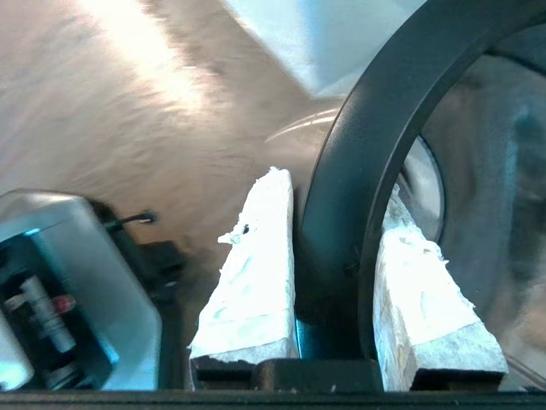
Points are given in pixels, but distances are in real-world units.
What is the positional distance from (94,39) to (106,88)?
141 millimetres

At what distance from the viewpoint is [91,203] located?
62.3 cm

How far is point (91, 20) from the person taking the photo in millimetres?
953

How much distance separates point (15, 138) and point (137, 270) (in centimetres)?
59.4

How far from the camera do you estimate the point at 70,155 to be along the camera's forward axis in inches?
35.33

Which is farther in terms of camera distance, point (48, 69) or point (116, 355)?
point (48, 69)

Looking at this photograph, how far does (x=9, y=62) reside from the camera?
0.968m

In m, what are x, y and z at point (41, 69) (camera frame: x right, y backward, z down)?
(-0.577, -0.951, -0.339)

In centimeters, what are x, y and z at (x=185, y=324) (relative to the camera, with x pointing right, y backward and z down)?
(-18.4, -78.8, 25.4)

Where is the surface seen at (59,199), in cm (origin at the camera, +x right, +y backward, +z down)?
(-33.9, -60.4, -0.8)

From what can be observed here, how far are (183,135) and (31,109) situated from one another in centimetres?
40.0

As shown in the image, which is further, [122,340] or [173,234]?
[173,234]

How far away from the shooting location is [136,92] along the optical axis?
898mm

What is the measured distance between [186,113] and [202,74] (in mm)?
102

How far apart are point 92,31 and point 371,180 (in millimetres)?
1066

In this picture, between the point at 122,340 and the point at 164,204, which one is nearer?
the point at 122,340

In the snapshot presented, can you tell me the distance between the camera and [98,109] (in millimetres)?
907

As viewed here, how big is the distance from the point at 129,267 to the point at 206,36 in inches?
23.68

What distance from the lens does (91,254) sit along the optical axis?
585 mm

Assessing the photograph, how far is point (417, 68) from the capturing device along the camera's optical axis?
103 mm

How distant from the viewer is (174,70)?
89.1cm
